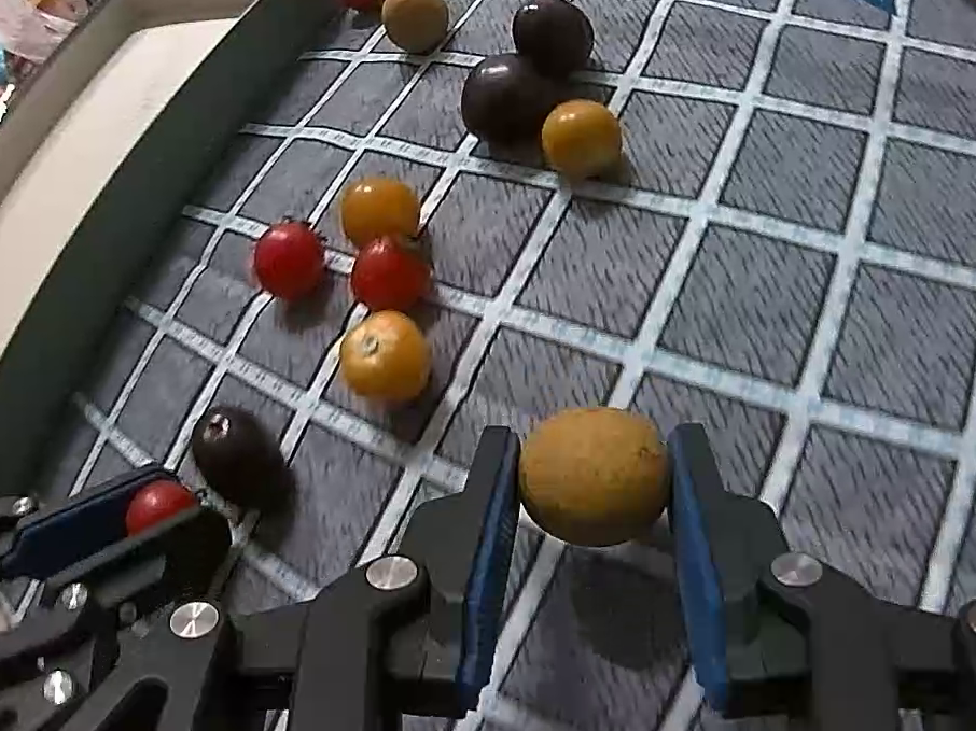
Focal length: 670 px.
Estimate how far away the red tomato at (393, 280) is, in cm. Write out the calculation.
Real size ≈ 2.0 cm
Opposite edges: (358, 254), (418, 299)
Size in pixels = √((418 − 358)² + (299 − 254)²) = 75 px
Depth = focal length × real size ÷ size in pixels = 670 × 2.0 ÷ 75 = 17.9 cm
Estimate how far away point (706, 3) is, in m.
0.213
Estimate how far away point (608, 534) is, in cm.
10.7
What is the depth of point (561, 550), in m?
0.134
